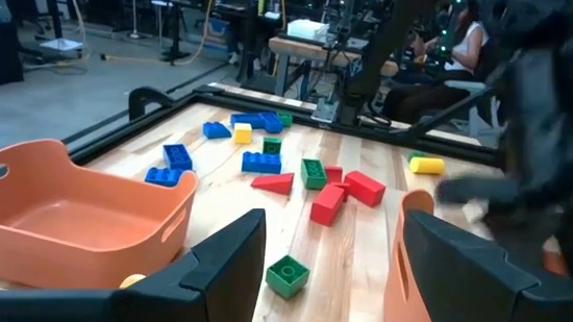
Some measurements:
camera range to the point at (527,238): 21.4 centimetres.
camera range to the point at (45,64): 381.5 centimetres.
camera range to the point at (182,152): 54.3 centimetres.
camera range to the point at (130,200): 40.5 centimetres.
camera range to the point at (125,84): 363.2 centimetres.
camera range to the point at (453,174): 66.8 centimetres.
